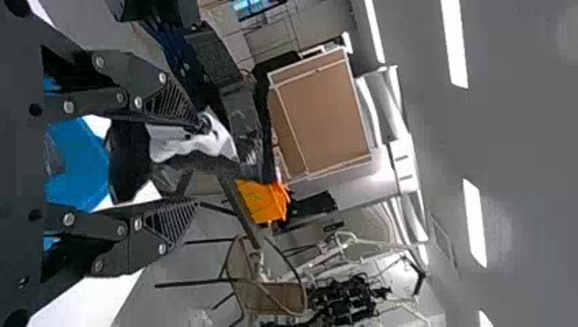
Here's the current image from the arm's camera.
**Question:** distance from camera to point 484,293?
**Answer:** Point 484,293 is at a depth of 3.913 m.

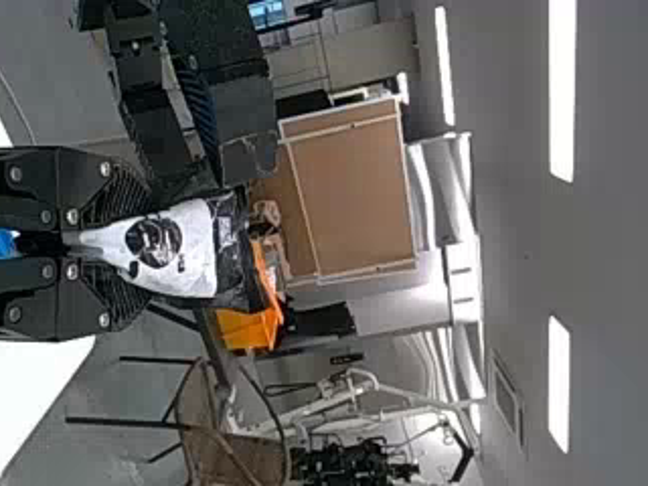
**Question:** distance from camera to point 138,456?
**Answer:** Point 138,456 is at a depth of 2.097 m.

